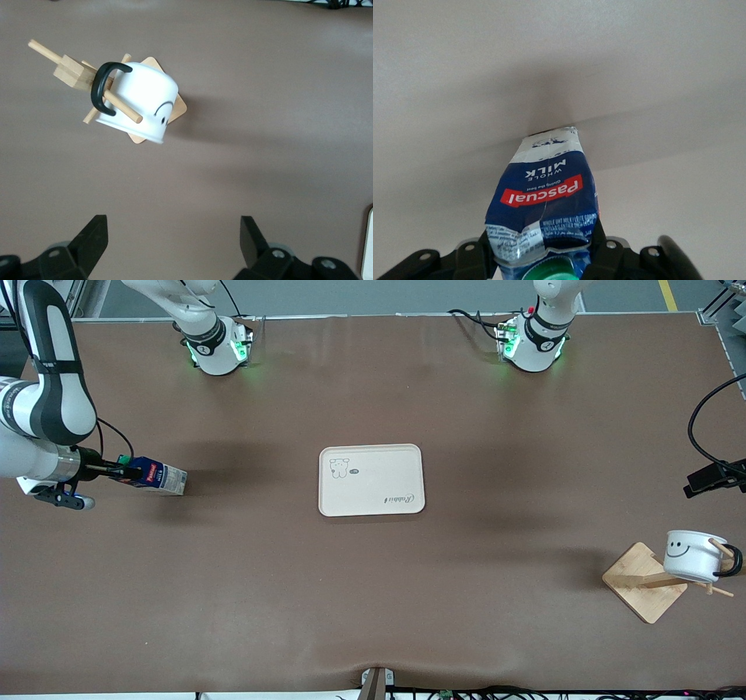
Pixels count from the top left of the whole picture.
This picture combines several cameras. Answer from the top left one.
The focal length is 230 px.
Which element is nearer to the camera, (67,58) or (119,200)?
(67,58)

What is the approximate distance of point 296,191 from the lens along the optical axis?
0.571 m

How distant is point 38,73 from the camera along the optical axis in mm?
581

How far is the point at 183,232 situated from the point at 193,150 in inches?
8.62

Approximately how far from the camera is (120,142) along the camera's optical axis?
1.916 feet

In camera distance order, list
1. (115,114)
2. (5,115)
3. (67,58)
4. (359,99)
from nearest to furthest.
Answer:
(67,58) → (115,114) → (359,99) → (5,115)

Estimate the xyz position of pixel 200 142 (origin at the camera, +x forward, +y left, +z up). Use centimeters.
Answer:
(57.3, -3.1, 0.0)

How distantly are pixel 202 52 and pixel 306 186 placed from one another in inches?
16.73

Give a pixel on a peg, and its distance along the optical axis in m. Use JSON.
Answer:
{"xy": [120, 108], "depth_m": 0.247}

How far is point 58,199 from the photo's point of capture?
605 mm

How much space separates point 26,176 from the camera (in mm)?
605

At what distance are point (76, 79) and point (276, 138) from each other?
0.474 meters

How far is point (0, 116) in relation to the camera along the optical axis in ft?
1.954

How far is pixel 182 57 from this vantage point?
0.558 meters

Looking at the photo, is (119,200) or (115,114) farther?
(119,200)

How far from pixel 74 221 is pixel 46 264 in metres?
0.590

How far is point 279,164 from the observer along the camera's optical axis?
0.568 metres

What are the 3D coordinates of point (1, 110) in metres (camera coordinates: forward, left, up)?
(0.594, 0.494, 0.085)
